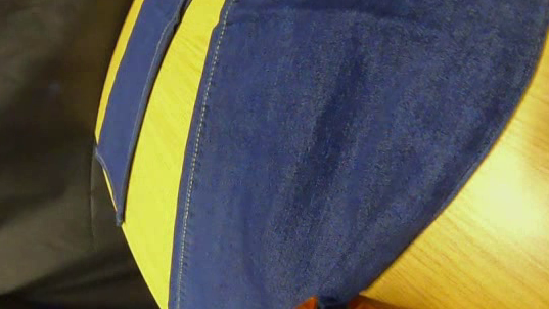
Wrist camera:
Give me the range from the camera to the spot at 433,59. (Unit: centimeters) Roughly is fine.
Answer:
11 cm
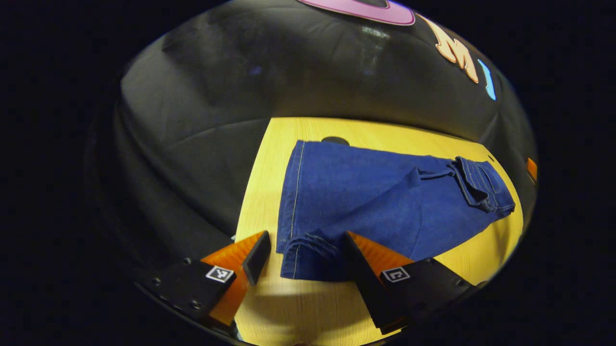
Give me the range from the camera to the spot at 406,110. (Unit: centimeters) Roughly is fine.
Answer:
32 cm
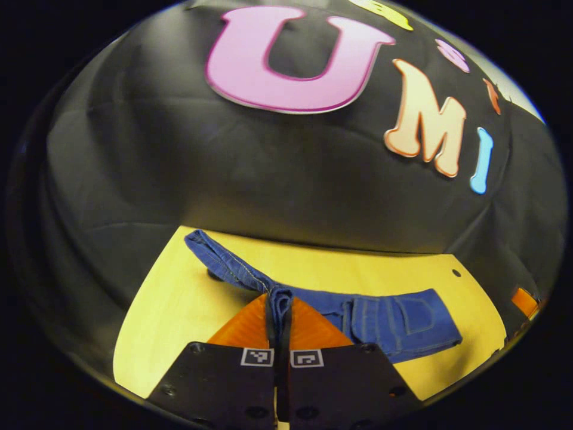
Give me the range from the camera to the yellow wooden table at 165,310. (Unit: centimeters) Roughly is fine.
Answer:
25 cm
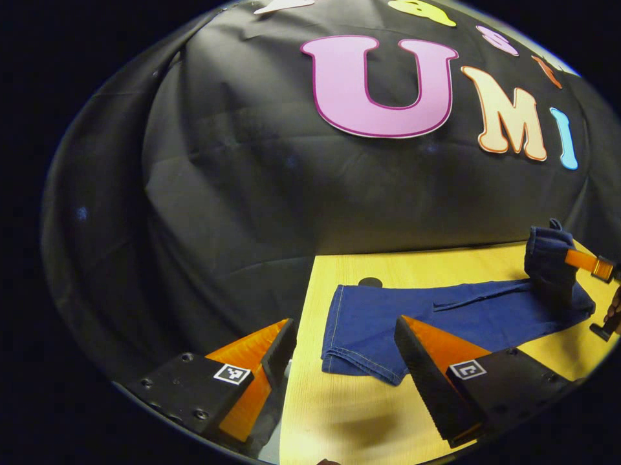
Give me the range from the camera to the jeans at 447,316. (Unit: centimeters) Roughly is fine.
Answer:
33 cm
